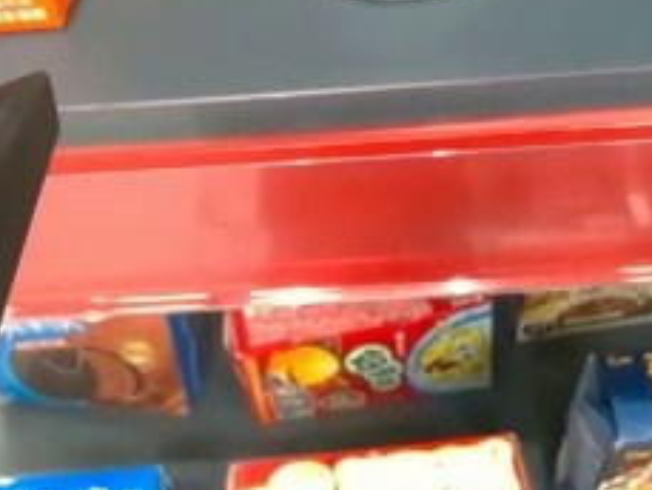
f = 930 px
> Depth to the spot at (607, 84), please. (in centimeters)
20.8 centimetres
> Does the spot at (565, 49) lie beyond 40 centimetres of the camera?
no
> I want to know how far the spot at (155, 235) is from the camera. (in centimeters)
21.6 centimetres
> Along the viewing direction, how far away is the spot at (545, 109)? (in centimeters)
20.9 centimetres
